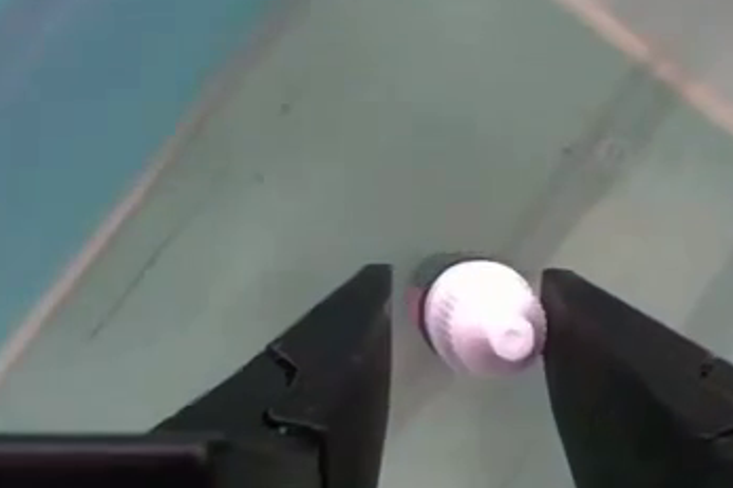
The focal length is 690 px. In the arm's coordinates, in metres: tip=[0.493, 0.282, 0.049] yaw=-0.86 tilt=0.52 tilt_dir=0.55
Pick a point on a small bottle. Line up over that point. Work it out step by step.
Small bottle: pixel (480, 315)
Going straight down, the gripper lands at: (480, 302)
Offset right in the picture ≈ -0.001 m
Offset up in the picture ≈ -0.002 m
Picture right, in the arm's axes = (cos(yaw), sin(yaw)) = (cos(-0.86), sin(-0.86)) = (0.652, -0.758)
Picture up, in the arm's axes = (-sin(yaw), cos(yaw)) = (0.758, 0.652)
Move = offset right × picture right + offset up × picture up = -0.001 × (0.652, -0.758) + (-0.002) × (0.758, 0.652) = (-0.002, -0.001) m
Goal = tip + move = (0.493, 0.282) + (-0.002, -0.001) = (0.491, 0.281) m
Distance to move = √((-0.002)² + (-0.001)²) = 0.002 m
Lined up already (within 0.02 m)? 0.002 < 0.02, so yes
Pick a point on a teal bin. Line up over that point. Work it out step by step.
Teal bin: pixel (161, 138)
Going straight down, the gripper lands at: (480, 302)
Offset right in the picture ≈ -0.058 m
Offset up in the picture ≈ 0.031 m
Picture right, in the arm's axes = (cos(yaw), sin(yaw)) = (cos(-0.86), sin(-0.86)) = (0.652, -0.758)
Picture up, in the arm's axes = (-sin(yaw), cos(yaw)) = (0.758, 0.652)
Move = offset right × picture right + offset up × picture up = -0.058 × (0.652, -0.758) + 0.031 × (0.758, 0.652) = (-0.014, 0.064) m
Goal = tip + move = (0.493, 0.282) + (-0.014, 0.064) = (0.479, 0.346) m
Distance to move = √((-0.014)² + 0.064²) = 0.066 m
Lined up already (within 0.02 m)? 0.066 ≥ 0.02, so no
